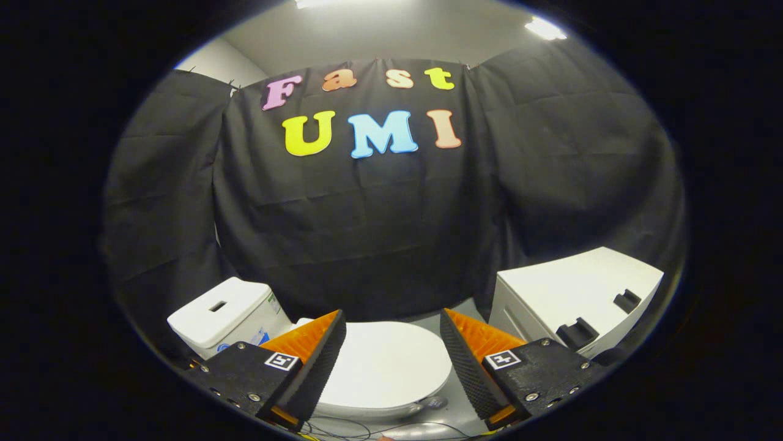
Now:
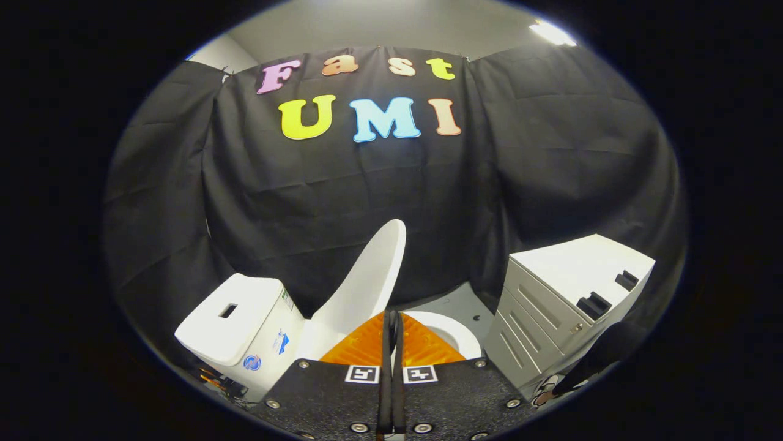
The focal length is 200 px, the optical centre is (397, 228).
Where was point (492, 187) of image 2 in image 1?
[495, 199]
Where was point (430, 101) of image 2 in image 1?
[429, 113]
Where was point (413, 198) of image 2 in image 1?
[412, 212]
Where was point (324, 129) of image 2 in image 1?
[324, 145]
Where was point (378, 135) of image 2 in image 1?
[375, 150]
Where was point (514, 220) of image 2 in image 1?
[519, 233]
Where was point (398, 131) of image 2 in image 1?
[395, 146]
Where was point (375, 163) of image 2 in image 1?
[373, 179]
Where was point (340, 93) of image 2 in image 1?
[339, 109]
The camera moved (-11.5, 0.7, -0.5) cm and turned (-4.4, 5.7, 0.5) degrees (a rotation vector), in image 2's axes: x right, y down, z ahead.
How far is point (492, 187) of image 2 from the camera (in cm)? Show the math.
In image 1: (495, 199)
Lens distortion: too large to triangulate
Depth by eye ≈ 108.3 cm
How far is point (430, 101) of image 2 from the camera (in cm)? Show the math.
In image 1: (429, 113)
Lens distortion: too large to triangulate
Depth by eye ≈ 97.0 cm
